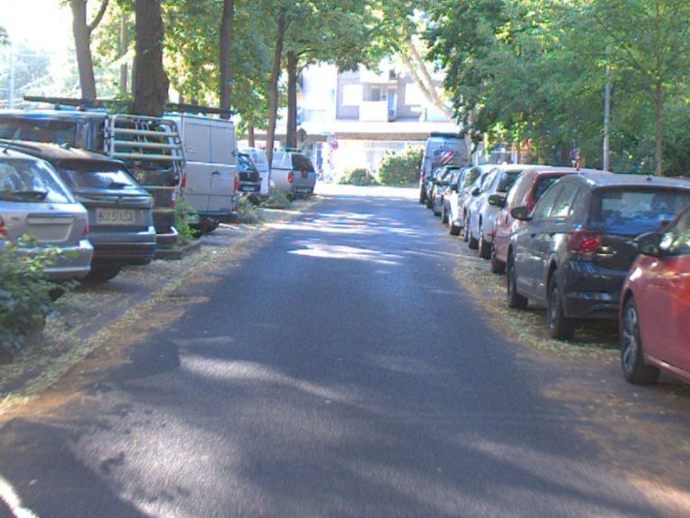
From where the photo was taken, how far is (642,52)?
29779mm

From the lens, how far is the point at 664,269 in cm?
990

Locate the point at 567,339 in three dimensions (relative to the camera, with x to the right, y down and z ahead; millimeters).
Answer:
(1949, 667, 12821)

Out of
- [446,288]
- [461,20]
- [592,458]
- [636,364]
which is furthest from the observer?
[461,20]

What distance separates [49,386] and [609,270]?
5.09 m

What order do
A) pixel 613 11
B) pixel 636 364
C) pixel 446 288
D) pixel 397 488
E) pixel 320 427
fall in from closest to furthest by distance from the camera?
pixel 397 488 → pixel 320 427 → pixel 636 364 → pixel 446 288 → pixel 613 11

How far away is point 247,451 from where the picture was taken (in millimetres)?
7605

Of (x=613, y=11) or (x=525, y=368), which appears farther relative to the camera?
(x=613, y=11)

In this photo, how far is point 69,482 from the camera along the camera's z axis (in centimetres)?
691

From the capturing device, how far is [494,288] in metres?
17.6

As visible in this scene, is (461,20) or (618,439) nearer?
(618,439)

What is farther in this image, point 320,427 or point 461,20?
point 461,20

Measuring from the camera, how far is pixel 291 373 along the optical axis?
34.2 ft

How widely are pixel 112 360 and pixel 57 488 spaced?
421 centimetres

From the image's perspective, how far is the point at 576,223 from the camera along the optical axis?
1293 centimetres

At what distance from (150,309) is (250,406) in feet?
19.5

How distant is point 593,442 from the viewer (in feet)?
26.4

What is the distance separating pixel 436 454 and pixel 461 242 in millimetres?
19926

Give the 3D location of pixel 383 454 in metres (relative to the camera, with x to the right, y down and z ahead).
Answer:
(0.20, 0.96, 7.60)

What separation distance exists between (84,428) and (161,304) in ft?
23.9

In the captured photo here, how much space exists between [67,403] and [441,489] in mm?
3121

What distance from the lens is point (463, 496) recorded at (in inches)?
264

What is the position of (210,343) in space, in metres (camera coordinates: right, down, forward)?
(-1.11, 0.66, 12.04)
